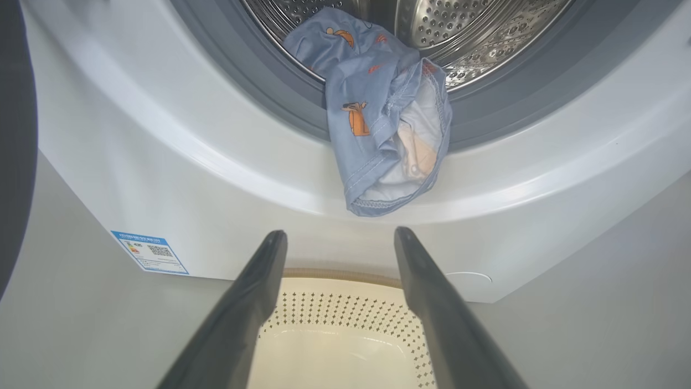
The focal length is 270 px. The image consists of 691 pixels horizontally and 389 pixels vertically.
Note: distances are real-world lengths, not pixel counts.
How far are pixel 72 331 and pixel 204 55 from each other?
1.401 feet

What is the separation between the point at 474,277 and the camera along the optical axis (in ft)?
1.240

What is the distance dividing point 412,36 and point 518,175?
34.8 cm

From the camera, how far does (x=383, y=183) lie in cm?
20.2

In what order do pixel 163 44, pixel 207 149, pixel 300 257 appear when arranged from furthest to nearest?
pixel 300 257, pixel 207 149, pixel 163 44

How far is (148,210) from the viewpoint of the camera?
273 millimetres

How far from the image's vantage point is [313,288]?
338 mm

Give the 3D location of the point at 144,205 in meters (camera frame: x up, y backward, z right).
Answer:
(-0.011, -0.266, -0.200)

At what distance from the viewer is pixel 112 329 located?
364mm

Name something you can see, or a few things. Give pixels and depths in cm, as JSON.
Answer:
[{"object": "clothes", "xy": [382, 122], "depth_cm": 19.3}, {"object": "basket", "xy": [338, 338], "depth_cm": 39.8}, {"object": "washing machine", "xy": [160, 160], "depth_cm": 21.9}]

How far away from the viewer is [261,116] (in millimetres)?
206

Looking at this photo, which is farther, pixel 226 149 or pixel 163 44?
pixel 226 149

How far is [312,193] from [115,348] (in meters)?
0.357

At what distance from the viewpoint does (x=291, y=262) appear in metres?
0.350

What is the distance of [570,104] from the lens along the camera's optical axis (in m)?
0.192

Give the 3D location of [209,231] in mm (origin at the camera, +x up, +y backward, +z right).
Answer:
(-41, -300, -150)

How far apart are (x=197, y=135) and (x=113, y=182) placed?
10.2 cm

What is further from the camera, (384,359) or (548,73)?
(384,359)
